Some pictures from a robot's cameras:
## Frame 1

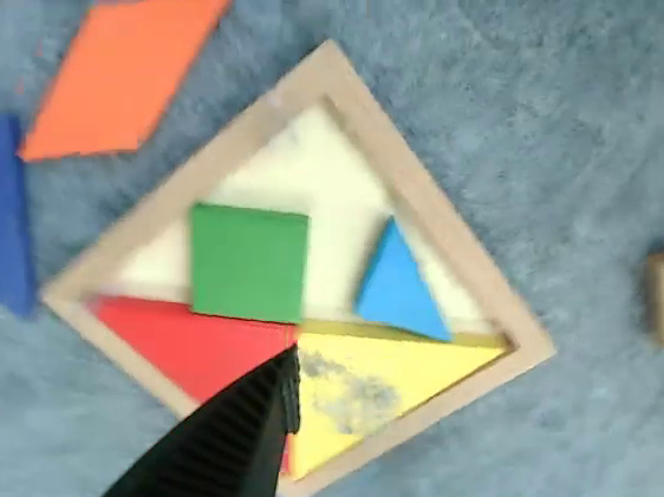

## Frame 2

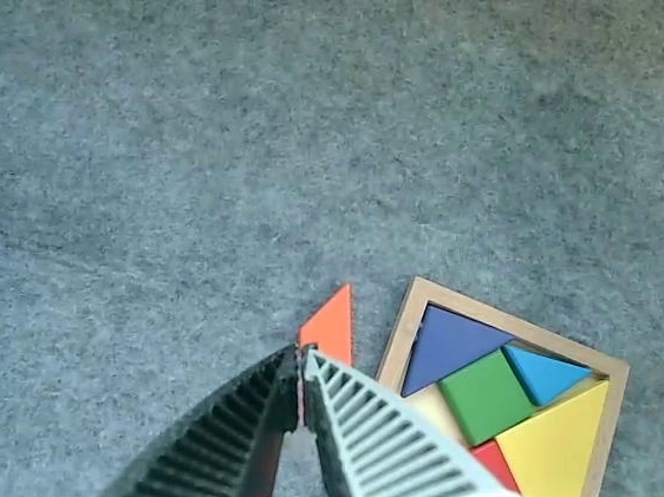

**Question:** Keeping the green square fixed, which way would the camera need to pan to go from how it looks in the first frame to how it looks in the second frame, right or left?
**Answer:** left

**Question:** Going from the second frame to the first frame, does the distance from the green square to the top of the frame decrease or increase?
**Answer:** decrease

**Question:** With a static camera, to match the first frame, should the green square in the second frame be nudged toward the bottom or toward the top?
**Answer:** toward the top

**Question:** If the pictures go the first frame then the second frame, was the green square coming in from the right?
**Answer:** no

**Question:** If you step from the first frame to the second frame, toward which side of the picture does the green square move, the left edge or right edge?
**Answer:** right edge

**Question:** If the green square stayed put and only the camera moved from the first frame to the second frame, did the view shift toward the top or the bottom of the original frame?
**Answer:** the top

